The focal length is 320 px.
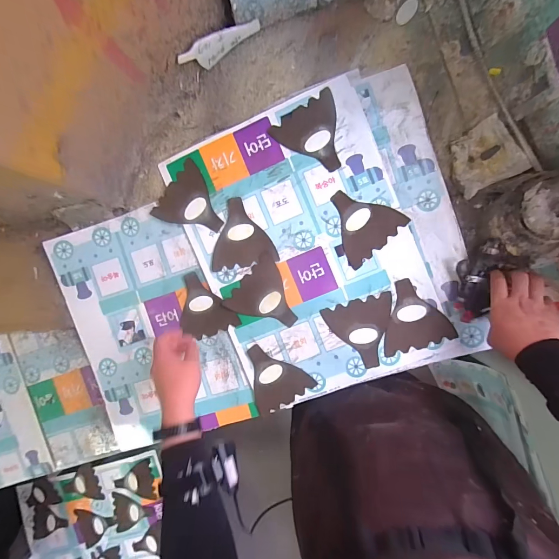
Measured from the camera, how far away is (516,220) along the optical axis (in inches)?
17.86

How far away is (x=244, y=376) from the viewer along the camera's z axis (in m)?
0.622

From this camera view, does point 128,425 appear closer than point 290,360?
No

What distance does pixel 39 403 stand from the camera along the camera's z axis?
2.264 feet

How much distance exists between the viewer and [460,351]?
564 millimetres

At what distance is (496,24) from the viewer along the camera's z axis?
0.509 m

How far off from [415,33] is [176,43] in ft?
1.320

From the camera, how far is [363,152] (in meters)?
0.566

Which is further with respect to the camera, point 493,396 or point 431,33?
point 493,396

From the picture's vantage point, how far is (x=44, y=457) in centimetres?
69.7

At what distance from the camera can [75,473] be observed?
3.313 ft

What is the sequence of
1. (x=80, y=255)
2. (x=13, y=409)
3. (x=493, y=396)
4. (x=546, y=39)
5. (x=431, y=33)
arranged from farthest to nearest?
(x=493, y=396) → (x=13, y=409) → (x=80, y=255) → (x=431, y=33) → (x=546, y=39)

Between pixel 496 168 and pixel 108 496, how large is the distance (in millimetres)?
1294

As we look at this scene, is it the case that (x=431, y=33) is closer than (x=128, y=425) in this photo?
Yes

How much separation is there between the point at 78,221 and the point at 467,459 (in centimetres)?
74.5

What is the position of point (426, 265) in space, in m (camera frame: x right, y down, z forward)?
(0.260, -0.024, 0.569)

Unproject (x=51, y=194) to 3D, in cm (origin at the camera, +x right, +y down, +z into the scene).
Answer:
(-38.0, -14.1, 53.7)

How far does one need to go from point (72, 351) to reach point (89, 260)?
0.199 metres

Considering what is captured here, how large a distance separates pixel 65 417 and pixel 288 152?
71.3 centimetres

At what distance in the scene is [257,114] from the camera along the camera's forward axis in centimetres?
58.2

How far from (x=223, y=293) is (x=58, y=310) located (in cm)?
34.3

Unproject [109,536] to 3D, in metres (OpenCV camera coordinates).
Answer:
(-0.518, 0.783, 0.983)

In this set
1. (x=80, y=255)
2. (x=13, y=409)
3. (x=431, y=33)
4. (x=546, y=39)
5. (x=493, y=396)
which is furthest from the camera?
(x=493, y=396)
